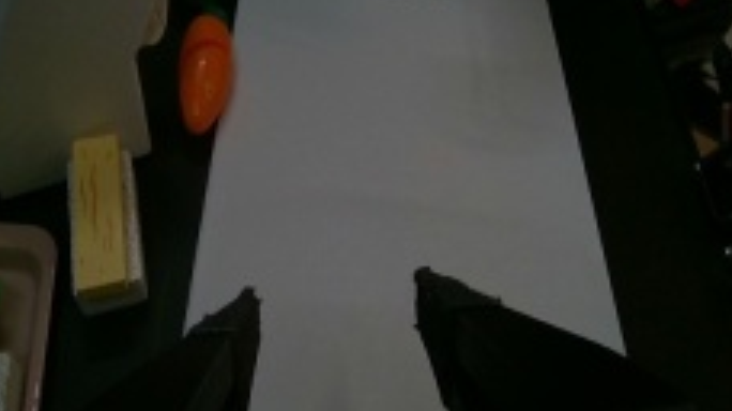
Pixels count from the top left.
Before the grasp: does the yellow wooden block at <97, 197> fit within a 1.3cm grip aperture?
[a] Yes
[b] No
b
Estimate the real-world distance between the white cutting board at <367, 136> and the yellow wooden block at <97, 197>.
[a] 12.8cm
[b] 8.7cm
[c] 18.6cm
c
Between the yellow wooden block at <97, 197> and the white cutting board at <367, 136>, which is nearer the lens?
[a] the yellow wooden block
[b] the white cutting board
a
